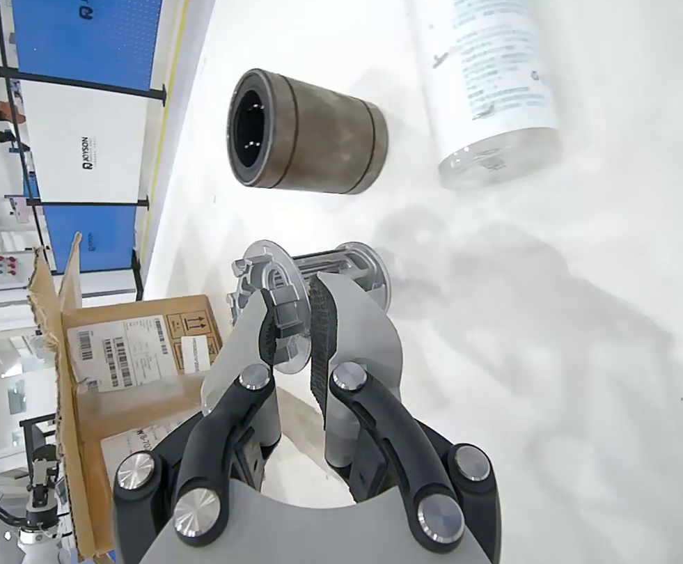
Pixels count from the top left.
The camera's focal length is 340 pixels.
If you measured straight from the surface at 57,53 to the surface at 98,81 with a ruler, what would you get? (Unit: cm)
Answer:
30.5 cm
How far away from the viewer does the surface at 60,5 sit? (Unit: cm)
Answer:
198.5 cm
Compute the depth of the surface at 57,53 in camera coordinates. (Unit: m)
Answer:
2.213 m
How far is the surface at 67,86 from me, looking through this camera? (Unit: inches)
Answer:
95.2 in
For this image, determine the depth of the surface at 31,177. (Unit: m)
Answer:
2.913 m
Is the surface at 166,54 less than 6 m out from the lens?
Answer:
Yes
